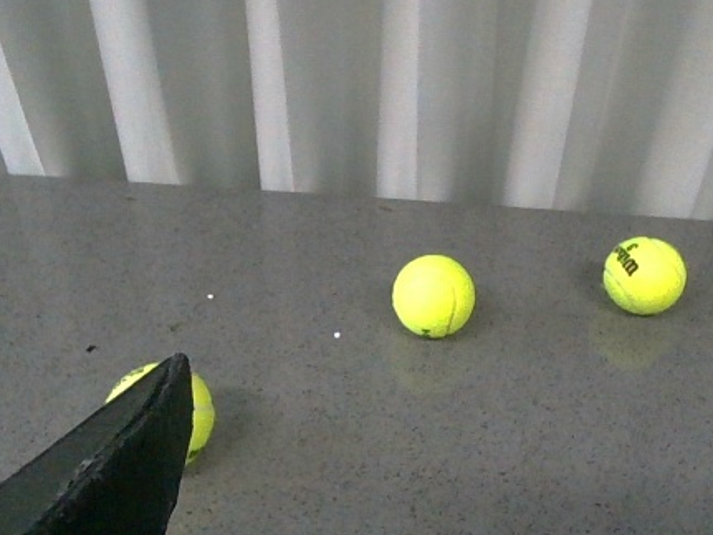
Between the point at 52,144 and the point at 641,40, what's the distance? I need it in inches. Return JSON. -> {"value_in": 26.2}
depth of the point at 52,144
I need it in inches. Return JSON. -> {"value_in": 30.9}
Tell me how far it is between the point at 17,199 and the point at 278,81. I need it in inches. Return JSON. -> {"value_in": 12.6}
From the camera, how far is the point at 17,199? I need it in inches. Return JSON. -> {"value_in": 29.4}
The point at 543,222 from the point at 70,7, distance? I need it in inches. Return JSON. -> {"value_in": 22.0}
